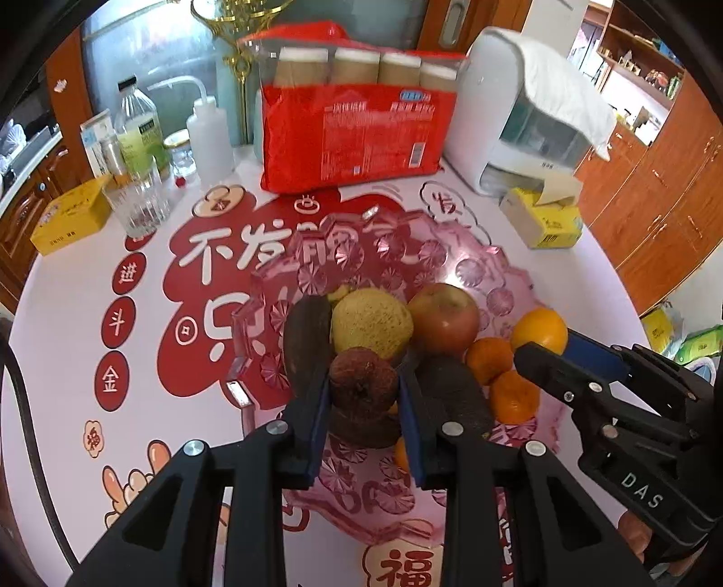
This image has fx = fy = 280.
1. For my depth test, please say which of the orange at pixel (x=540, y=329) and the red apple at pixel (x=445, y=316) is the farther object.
The red apple
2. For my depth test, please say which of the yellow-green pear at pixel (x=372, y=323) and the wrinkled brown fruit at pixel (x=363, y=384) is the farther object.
The yellow-green pear
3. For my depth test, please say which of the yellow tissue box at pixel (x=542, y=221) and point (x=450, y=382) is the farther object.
The yellow tissue box at pixel (x=542, y=221)
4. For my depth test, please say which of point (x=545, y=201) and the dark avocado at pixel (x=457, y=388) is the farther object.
Point (x=545, y=201)
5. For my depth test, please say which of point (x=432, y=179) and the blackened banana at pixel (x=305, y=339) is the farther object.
Point (x=432, y=179)
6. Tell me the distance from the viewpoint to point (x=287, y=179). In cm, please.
31.6cm
